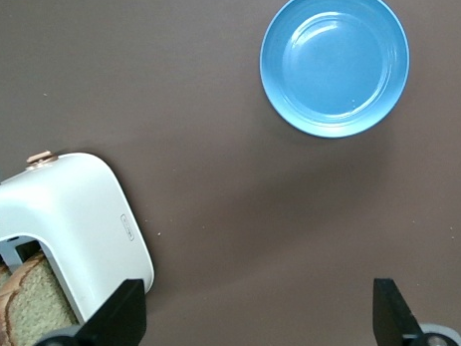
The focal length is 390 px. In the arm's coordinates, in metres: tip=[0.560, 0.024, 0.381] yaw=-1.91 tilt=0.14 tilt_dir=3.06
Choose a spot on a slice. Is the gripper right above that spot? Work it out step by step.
Slice: pixel (30, 306)
Going straight down, the gripper lands at: (268, 123)
Offset right in the picture: about -0.231 m
Offset up in the picture: about -0.136 m
Picture right, in the arm's axes = (cos(yaw), sin(yaw)) = (cos(-1.91), sin(-1.91)) = (-0.333, -0.943)
Picture up, in the arm's axes = (-sin(yaw), cos(yaw)) = (0.943, -0.333)
Move = offset right * picture right + offset up * picture up = -0.231 * (-0.333, -0.943) + (-0.136) * (0.943, -0.333) = (-0.051, 0.263) m
New position = tip + move = (0.560, 0.024) + (-0.051, 0.263) = (0.509, 0.287) m
Distance to move = sqrt((-0.051)^2 + 0.263^2) = 0.268 m
Lined up (within 0.02 m)? 0.268 >= 0.02, so no
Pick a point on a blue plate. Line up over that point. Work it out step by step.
Blue plate: pixel (334, 55)
Going straight down, the gripper lands at: (268, 123)
Offset right in the picture: about 0.092 m
Offset up in the picture: about 0.093 m
Picture right, in the arm's axes = (cos(yaw), sin(yaw)) = (cos(-1.91), sin(-1.91)) = (-0.333, -0.943)
Picture up, in the arm's axes = (-sin(yaw), cos(yaw)) = (0.943, -0.333)
Move = offset right * picture right + offset up * picture up = 0.092 * (-0.333, -0.943) + 0.093 * (0.943, -0.333) = (0.057, -0.118) m
New position = tip + move = (0.560, 0.024) + (0.057, -0.118) = (0.617, -0.094) m
Distance to move = sqrt(0.057^2 + (-0.118)^2) = 0.131 m
Lined up to begin with (within 0.02 m)? 0.131 >= 0.02, so no
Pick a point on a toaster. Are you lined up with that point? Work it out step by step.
Toaster: pixel (66, 208)
Going straight down, the gripper lands at: (268, 123)
Offset right in the picture: about -0.215 m
Offset up in the picture: about -0.060 m
Picture right, in the arm's axes = (cos(yaw), sin(yaw)) = (cos(-1.91), sin(-1.91)) = (-0.333, -0.943)
Picture up, in the arm's axes = (-sin(yaw), cos(yaw)) = (0.943, -0.333)
Move = offset right * picture right + offset up * picture up = -0.215 * (-0.333, -0.943) + (-0.060) * (0.943, -0.333) = (0.015, 0.223) m
New position = tip + move = (0.560, 0.024) + (0.015, 0.223) = (0.575, 0.247) m
Distance to move = sqrt(0.015^2 + 0.223^2) = 0.224 m
Lined up (within 0.02 m)? 0.224 >= 0.02, so no
